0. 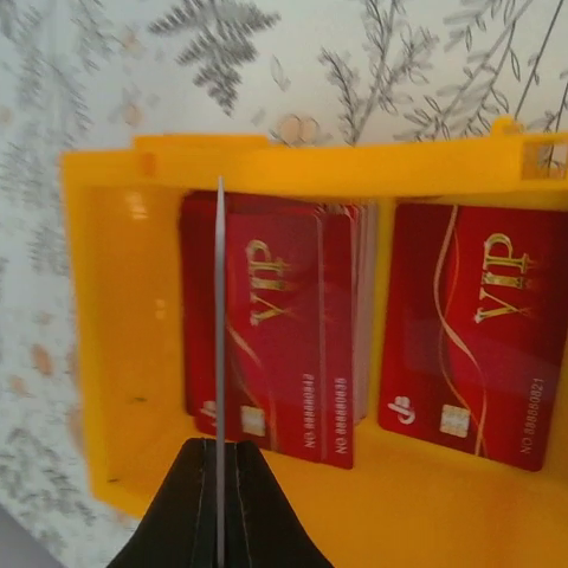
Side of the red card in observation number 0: right.
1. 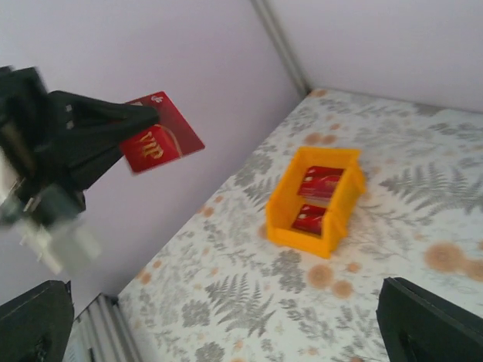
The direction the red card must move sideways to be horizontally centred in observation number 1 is right.
